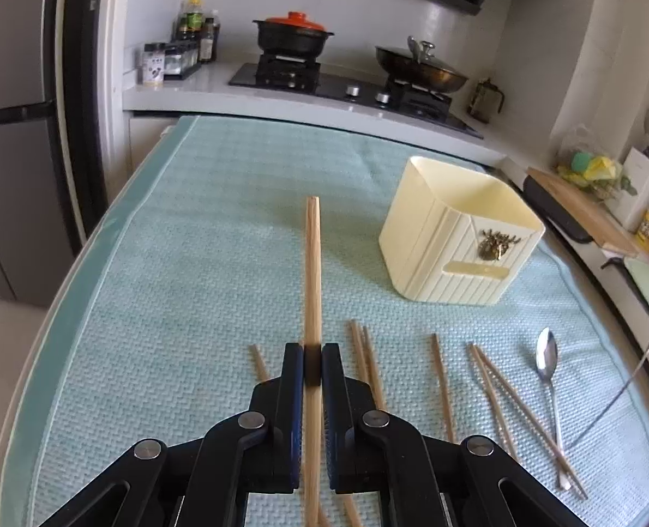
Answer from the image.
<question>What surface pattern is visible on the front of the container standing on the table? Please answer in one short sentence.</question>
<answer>It has vertical grooves resembling panelling.</answer>
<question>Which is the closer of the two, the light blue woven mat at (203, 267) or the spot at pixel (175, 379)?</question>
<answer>the spot at pixel (175, 379)</answer>
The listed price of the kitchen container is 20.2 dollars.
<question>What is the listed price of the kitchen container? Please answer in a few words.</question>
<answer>20.2 dollars</answer>
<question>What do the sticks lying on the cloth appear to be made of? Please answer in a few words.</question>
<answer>They appear to be wood.</answer>
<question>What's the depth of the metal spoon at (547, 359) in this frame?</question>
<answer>33.2 centimeters</answer>
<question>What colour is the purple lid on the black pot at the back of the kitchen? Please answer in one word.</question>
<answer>Orange</answer>
